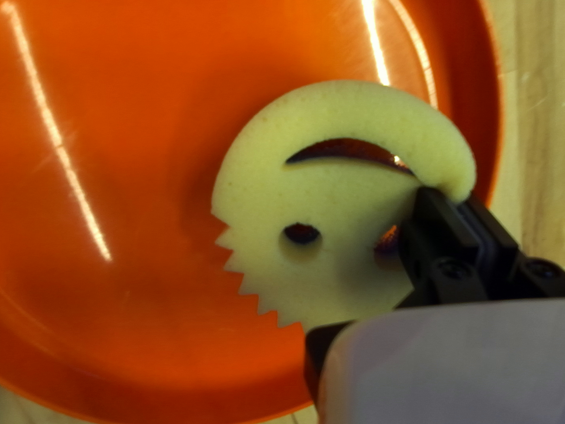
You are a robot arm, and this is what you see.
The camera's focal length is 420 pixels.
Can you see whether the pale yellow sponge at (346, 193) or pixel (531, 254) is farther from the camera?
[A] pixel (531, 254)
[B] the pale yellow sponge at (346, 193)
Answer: A
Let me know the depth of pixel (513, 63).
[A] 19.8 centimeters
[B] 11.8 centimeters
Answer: A
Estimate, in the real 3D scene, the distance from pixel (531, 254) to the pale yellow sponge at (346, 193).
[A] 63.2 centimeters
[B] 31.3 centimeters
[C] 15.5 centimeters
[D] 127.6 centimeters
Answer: C
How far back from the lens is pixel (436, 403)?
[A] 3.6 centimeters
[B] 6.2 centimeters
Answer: B
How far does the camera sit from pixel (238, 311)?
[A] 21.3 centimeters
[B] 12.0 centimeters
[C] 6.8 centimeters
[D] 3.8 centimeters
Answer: A
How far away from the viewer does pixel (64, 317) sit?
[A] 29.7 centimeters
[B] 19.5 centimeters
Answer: B
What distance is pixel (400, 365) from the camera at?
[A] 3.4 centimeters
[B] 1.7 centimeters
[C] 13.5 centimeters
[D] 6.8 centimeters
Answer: D
